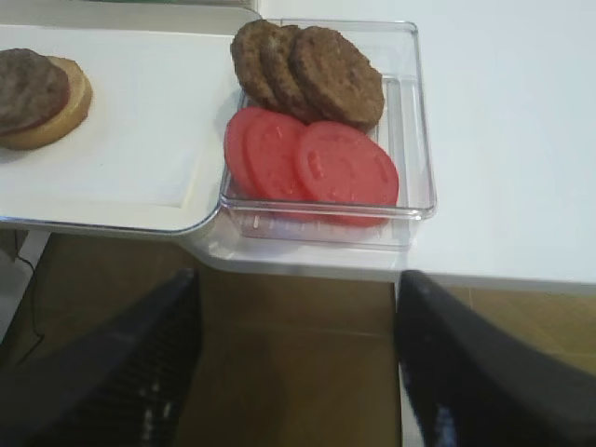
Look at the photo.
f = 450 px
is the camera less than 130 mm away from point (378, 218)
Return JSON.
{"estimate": false}
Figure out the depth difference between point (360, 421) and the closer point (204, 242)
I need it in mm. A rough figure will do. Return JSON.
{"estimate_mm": 699}
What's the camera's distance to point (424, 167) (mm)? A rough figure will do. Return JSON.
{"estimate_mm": 353}
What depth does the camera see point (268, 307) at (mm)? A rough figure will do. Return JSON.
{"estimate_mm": 1170}
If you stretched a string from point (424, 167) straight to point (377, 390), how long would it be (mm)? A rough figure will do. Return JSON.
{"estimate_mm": 835}
